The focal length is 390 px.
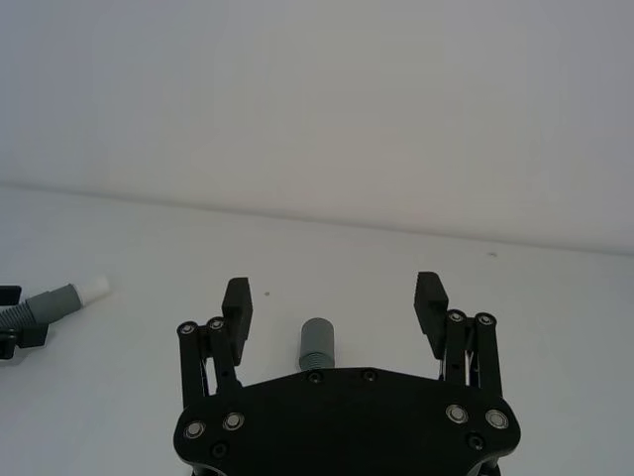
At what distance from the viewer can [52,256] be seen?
1.585ft

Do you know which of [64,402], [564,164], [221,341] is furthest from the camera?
[564,164]

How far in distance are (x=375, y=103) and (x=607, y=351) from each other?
34.9 cm

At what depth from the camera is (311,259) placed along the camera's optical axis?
1.571ft

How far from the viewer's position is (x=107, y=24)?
1.543 feet

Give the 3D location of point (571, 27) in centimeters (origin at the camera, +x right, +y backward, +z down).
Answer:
(25.8, -39.1, -21.3)

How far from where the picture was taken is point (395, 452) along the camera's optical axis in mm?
93

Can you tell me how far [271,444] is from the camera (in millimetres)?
96

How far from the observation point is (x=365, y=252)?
0.490m

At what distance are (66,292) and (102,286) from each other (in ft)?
0.119

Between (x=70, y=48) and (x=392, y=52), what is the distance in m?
0.406

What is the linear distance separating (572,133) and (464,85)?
137mm

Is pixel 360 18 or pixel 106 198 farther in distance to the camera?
pixel 106 198

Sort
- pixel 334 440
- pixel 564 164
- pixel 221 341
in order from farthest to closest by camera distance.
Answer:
1. pixel 564 164
2. pixel 221 341
3. pixel 334 440

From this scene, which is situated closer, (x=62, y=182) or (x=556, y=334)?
(x=556, y=334)

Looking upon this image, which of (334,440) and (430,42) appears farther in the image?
(430,42)

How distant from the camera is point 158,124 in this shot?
1.746 ft

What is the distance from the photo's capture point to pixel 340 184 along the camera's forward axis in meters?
0.527

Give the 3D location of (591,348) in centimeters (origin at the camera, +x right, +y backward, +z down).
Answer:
(26.1, -36.6, 10.4)

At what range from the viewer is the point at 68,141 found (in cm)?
57.1

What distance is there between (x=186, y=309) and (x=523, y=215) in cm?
42.6

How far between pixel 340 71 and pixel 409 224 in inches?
8.61

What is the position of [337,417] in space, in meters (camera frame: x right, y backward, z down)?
(0.006, -0.102, 0.047)
